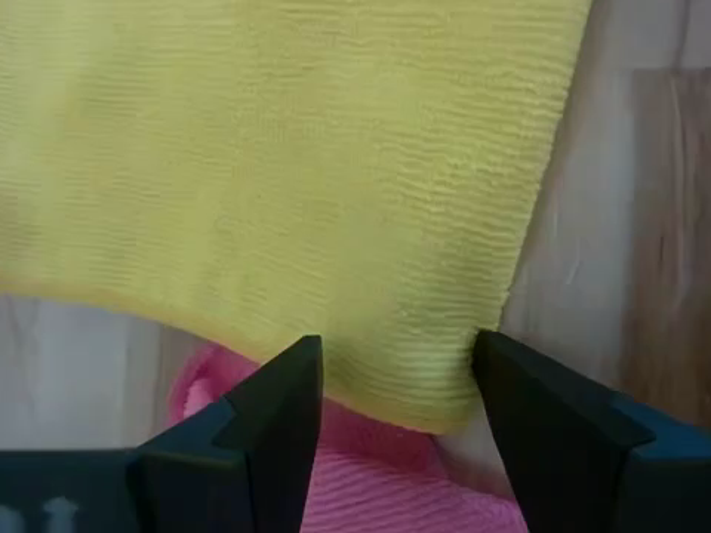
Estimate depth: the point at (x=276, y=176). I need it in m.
0.125 meters.
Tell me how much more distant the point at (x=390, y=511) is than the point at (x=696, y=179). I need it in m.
0.021 meters.
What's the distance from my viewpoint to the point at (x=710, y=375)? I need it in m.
0.092 meters.
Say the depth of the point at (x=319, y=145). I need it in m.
0.120 meters.
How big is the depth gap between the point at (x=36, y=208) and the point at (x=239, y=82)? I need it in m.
0.028 meters.
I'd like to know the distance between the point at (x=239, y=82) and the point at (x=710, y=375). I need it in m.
0.128 meters.
